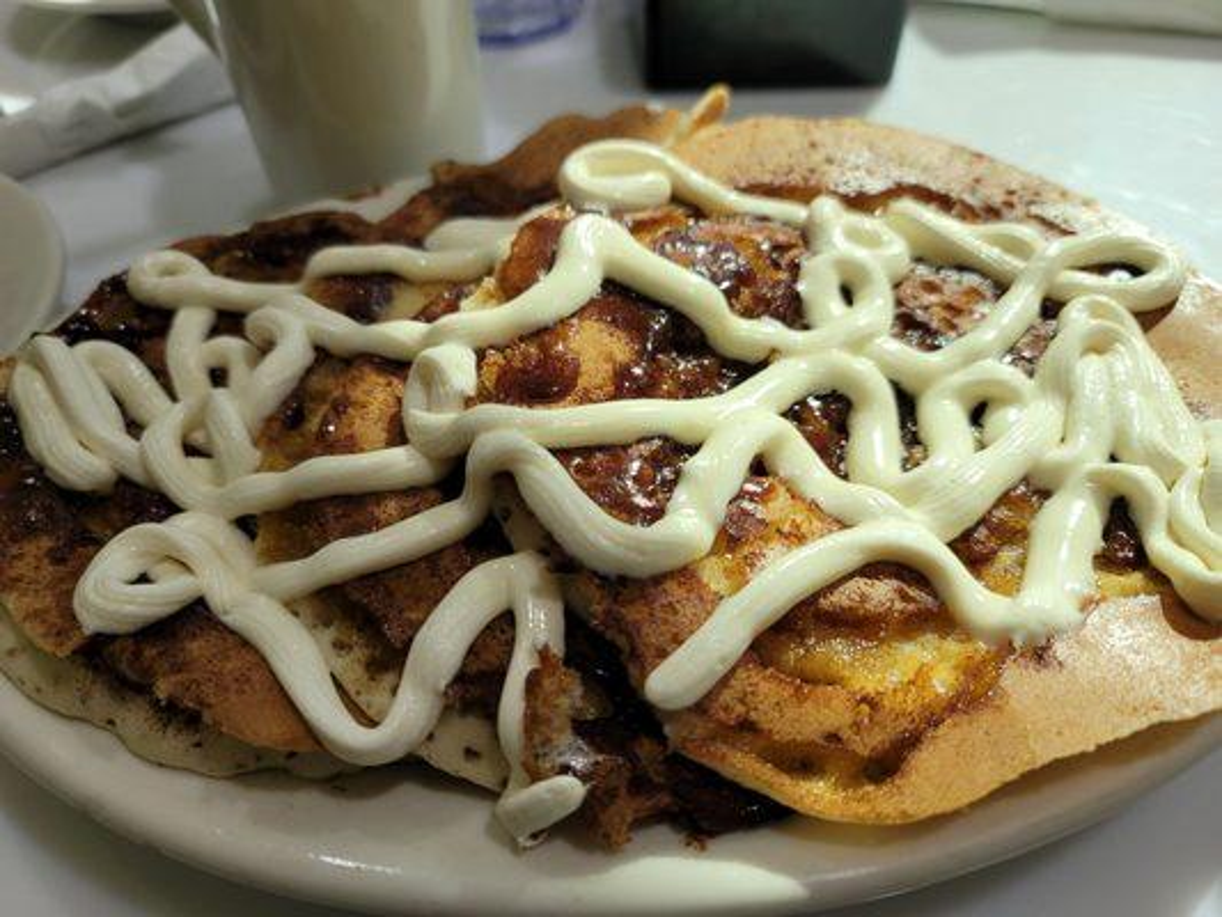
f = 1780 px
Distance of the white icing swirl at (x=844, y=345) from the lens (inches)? About 15.6 in.
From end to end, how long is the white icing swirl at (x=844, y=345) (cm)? About 25.0 cm.
